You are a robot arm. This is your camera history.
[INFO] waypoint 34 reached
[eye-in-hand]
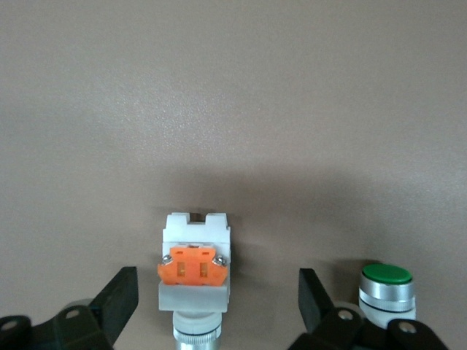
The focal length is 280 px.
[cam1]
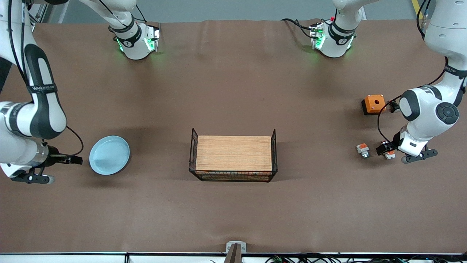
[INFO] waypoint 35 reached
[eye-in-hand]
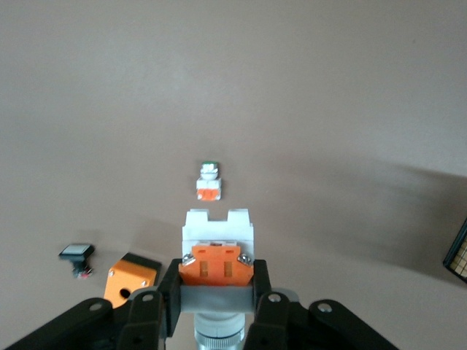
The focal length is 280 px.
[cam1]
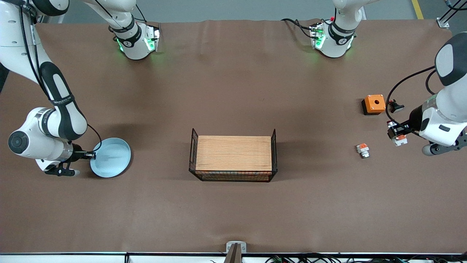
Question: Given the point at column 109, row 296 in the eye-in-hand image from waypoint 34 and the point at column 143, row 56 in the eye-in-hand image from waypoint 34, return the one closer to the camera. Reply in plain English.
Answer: The point at column 109, row 296 in the eye-in-hand image from waypoint 34 is closer to the camera.

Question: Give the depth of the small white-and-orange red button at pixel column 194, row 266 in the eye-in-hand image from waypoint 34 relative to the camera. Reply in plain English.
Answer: Approximately 15.2 cm.

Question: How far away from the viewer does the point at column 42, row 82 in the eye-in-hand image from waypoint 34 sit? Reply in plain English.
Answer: Around 17.3 cm.

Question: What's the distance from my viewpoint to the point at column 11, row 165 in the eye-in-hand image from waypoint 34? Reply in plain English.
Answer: Its depth is about 17.7 cm.

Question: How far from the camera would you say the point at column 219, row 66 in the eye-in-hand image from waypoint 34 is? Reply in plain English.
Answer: The camera is 16.8 cm from the point at column 219, row 66 in the eye-in-hand image from waypoint 34.

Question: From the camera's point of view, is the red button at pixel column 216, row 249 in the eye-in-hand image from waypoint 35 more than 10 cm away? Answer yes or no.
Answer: Yes

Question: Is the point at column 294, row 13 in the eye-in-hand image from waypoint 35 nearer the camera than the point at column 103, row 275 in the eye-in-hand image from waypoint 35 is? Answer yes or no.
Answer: Yes

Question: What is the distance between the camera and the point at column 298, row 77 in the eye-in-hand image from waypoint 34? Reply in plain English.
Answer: I'd say 16.7 cm.

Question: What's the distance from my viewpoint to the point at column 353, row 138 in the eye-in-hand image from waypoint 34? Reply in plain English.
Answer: I'd say 16.9 cm.

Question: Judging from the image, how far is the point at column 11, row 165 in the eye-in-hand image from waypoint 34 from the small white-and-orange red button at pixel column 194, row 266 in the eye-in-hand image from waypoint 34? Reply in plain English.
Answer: Roughly 13.4 cm.

